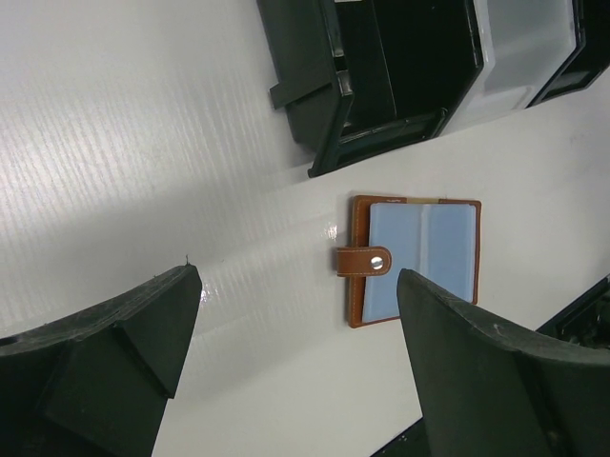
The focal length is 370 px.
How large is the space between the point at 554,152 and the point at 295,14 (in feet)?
1.220

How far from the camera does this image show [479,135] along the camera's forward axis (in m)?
0.363

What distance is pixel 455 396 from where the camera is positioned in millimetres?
89

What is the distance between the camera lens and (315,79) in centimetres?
19.8

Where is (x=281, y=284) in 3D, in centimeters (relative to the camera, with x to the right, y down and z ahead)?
(-2.0, 3.7, 26.7)

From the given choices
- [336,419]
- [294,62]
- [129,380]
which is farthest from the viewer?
[336,419]

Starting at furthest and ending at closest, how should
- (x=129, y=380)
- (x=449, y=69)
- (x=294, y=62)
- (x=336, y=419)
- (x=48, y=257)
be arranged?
(x=336, y=419), (x=449, y=69), (x=294, y=62), (x=48, y=257), (x=129, y=380)

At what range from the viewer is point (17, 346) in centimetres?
6.8

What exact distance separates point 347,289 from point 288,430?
0.115 metres

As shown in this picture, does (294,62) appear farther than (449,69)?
No

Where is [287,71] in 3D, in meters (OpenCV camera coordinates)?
(-0.014, -0.101, 0.235)

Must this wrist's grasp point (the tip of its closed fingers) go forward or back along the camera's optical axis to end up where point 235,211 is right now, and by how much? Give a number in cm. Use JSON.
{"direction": "forward", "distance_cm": 9.7}

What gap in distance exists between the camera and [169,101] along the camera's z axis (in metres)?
0.221

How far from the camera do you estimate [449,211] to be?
13.19 inches

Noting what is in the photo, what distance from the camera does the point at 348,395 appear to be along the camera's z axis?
0.305 metres

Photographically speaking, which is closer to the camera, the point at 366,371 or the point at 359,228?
the point at 359,228

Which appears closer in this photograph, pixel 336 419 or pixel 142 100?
pixel 142 100

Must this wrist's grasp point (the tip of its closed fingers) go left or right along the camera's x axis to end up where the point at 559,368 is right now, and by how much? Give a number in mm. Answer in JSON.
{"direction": "right", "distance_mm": 40}

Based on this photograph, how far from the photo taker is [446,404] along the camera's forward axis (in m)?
0.094

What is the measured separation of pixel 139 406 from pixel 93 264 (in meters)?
0.137

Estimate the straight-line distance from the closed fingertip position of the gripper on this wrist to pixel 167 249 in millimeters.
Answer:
113

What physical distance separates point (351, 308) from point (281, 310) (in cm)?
5.7

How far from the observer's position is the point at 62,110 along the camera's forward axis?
0.195 m

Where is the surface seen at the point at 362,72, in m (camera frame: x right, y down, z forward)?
(0.041, -0.122, 0.284)

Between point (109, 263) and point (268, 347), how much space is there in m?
0.120

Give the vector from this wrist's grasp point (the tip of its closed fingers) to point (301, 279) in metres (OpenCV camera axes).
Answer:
(-0.001, 0.019, 0.125)

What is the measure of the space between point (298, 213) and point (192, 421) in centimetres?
15.6
